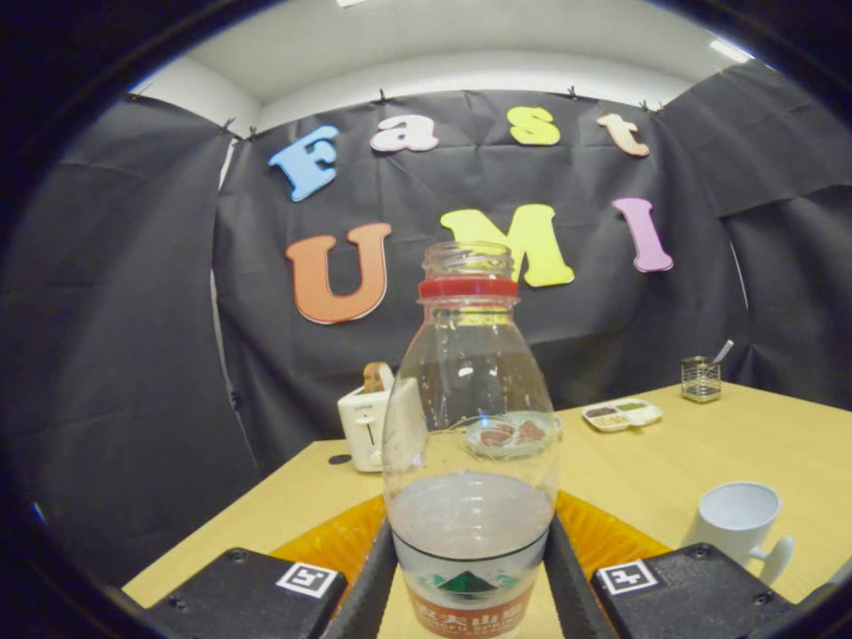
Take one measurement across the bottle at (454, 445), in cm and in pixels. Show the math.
Real span ≈ 5.7 cm
Opposite edges: (384, 442), (559, 450)
Apparent span = √((559 - 384)² + (450 - 442)²) = 175 px
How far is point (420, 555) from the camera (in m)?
0.092
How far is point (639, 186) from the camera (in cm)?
81.2
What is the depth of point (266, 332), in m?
0.772
